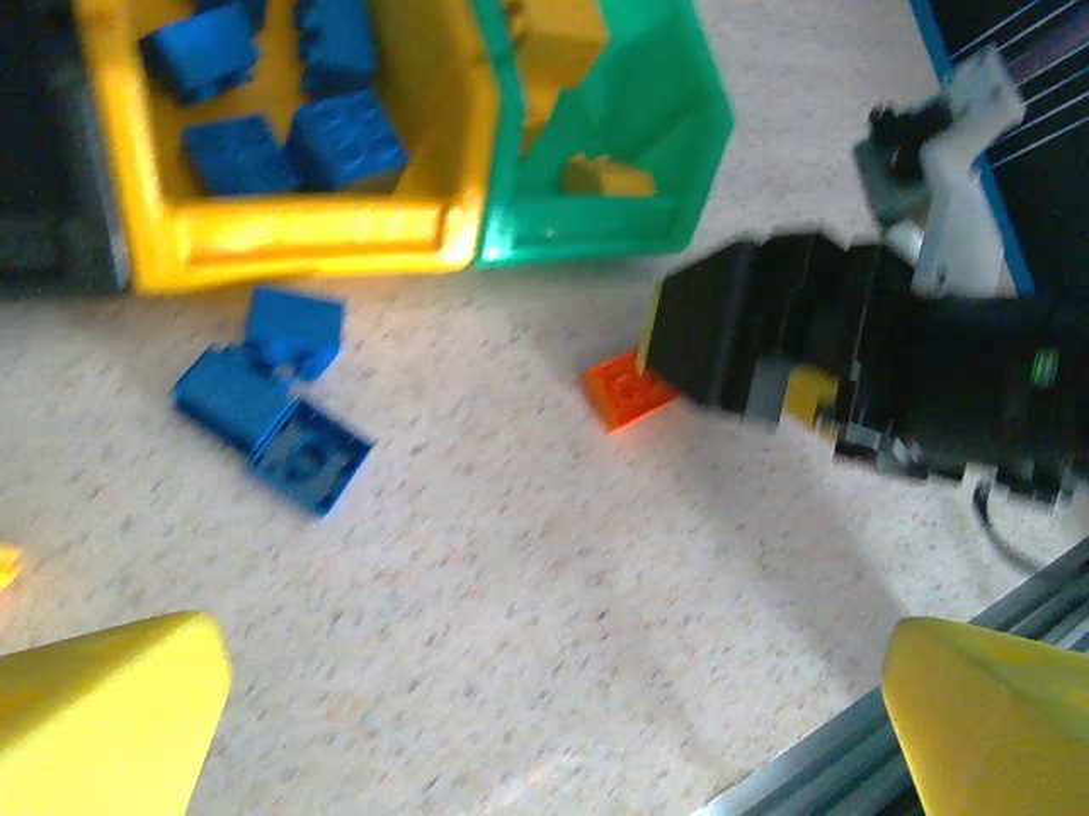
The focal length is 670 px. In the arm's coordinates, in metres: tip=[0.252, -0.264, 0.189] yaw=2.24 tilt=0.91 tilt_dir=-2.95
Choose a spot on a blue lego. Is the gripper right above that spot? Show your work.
Blue lego: at (235, 153)
Going straight down, the gripper lands at: (310, 624)
Error right in the picture ≈ -0.050 m
Error up in the picture ≈ 0.164 m
Picture right, in the arm's axes = (cos(yaw), sin(yaw)) = (cos(2.24), sin(2.24)) = (-0.620, 0.784)
Picture up, in the arm's axes = (-sin(yaw), cos(yaw)) = (-0.784, -0.620)
Move = error right * picture right + error up * picture up = -0.050 * (-0.620, 0.784) + 0.164 * (-0.784, -0.620) = (-0.098, -0.141) m
New position = tip + move = (0.252, -0.264) + (-0.098, -0.141) = (0.154, -0.405) m
Length of the move = sqrt((-0.098)^2 + (-0.141)^2) = 0.172 m
Lined up (within 0.02 m)? 0.172 >= 0.02, so no
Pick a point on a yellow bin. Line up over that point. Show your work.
Yellow bin: at (194, 238)
Going straight down, the gripper lands at: (310, 624)
Error right in the picture ≈ -0.057 m
Error up in the picture ≈ 0.117 m
Picture right, in the arm's axes = (cos(yaw), sin(yaw)) = (cos(2.24), sin(2.24)) = (-0.620, 0.784)
Picture up, in the arm's axes = (-sin(yaw), cos(yaw)) = (-0.784, -0.620)
Move = error right * picture right + error up * picture up = -0.057 * (-0.620, 0.784) + 0.117 * (-0.784, -0.620) = (-0.056, -0.117) m
New position = tip + move = (0.252, -0.264) + (-0.056, -0.117) = (0.196, -0.381) m
Length of the move = sqrt((-0.056)^2 + (-0.117)^2) = 0.130 m
Lined up to begin with (within 0.02 m)? 0.130 >= 0.02, so no
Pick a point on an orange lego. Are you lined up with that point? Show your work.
Orange lego: at (625, 395)
Going straight down, the gripper lands at: (310, 624)
Error right in the picture ≈ 0.130 m
Error up in the picture ≈ 0.105 m
Picture right, in the arm's axes = (cos(yaw), sin(yaw)) = (cos(2.24), sin(2.24)) = (-0.620, 0.784)
Picture up, in the arm's axes = (-sin(yaw), cos(yaw)) = (-0.784, -0.620)
Move = error right * picture right + error up * picture up = 0.130 * (-0.620, 0.784) + 0.105 * (-0.784, -0.620) = (-0.163, 0.037) m
New position = tip + move = (0.252, -0.264) + (-0.163, 0.037) = (0.089, -0.227) m
Length of the move = sqrt((-0.163)^2 + 0.037^2) = 0.167 m
Lined up (within 0.02 m)? 0.167 >= 0.02, so no
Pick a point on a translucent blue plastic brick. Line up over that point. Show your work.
Translucent blue plastic brick: at (293, 330)
Going straight down, the gripper lands at: (310, 624)
Error right in the picture ≈ -0.023 m
Error up in the picture ≈ 0.097 m
Picture right, in the arm's axes = (cos(yaw), sin(yaw)) = (cos(2.24), sin(2.24)) = (-0.620, 0.784)
Picture up, in the arm's axes = (-sin(yaw), cos(yaw)) = (-0.784, -0.620)
Move = error right * picture right + error up * picture up = -0.023 * (-0.620, 0.784) + 0.097 * (-0.784, -0.620) = (-0.062, -0.078) m
New position = tip + move = (0.252, -0.264) + (-0.062, -0.078) = (0.190, -0.342) m
Length of the move = sqrt((-0.062)^2 + (-0.078)^2) = 0.100 m
Lined up to begin with (within 0.02 m)? 0.100 >= 0.02, so no
